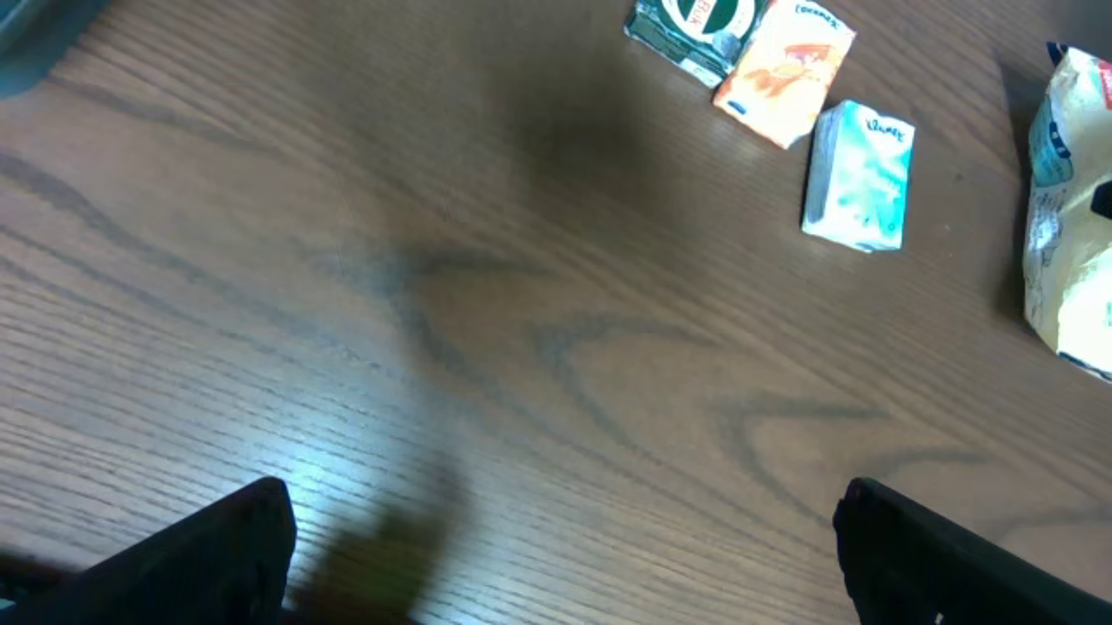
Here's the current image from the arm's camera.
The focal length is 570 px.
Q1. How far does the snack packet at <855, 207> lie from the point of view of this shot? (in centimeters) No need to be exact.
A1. 31

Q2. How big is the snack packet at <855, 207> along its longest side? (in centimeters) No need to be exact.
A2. 8

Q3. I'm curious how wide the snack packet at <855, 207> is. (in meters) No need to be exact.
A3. 0.05

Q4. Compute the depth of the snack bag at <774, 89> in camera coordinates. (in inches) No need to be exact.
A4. 12

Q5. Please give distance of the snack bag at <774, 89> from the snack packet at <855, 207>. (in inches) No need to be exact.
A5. 3

